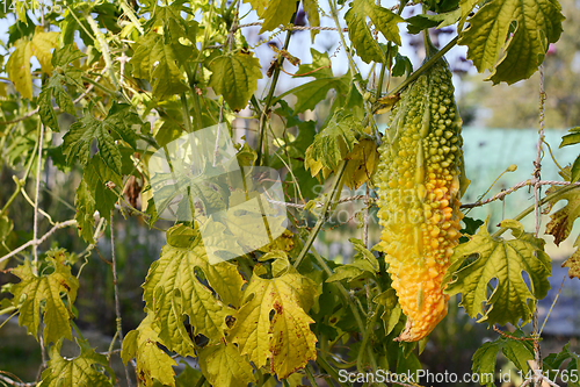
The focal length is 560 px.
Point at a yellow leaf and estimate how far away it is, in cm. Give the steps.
Location: (282, 325)
Opposite edges: (277, 375), (281, 276)
Span in pixels = √((281 - 277)² + (375 - 276)²) = 99 px
Real span ≈ 7.2 cm
Depth = focal length × real span / span in pixels = 560 × 7.2 / 99 = 40.7 cm
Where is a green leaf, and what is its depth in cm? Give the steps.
Location: (189, 291)
Opposite edges: (167, 231), (220, 338)
Span in pixels = √((220 - 167)² + (338 - 231)²) = 119 px
Real span ≈ 8.8 cm
Depth = focal length × real span / span in pixels = 560 × 8.8 / 119 = 41.4 cm
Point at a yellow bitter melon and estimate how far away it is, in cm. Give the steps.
Location: (421, 195)
Opposite edges: (414, 339), (437, 61)
Span in pixels = √((437 - 414)² + (339 - 61)²) = 279 px
Real span ≈ 18.4 cm
Depth = focal length × real span / span in pixels = 560 × 18.4 / 279 = 36.9 cm
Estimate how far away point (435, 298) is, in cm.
36.4
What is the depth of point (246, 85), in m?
0.463
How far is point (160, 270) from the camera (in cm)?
41.5
